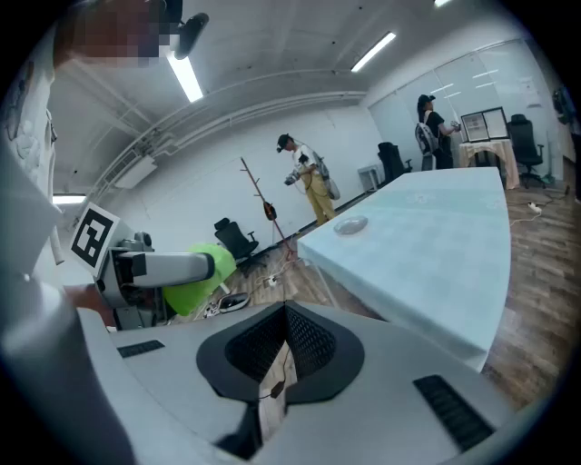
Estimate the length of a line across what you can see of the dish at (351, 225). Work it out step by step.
Real size ≈ 17.2 cm
Opposite edges: (335, 231), (368, 220)
Size in pixels = √((368 - 335)² + (231 - 220)²) = 35 px
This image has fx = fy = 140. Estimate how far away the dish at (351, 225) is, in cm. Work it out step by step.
Distance from the camera = focal length × real size / size in pixels = 140 × 17.2 / 35 = 68.8 cm
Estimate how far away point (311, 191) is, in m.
2.125
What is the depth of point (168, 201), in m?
2.585
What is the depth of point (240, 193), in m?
2.979
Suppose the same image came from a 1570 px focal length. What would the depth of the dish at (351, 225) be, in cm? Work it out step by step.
Distance from the camera = focal length × real size / size in pixels = 1570 × 17.2 / 35 = 771.5 cm
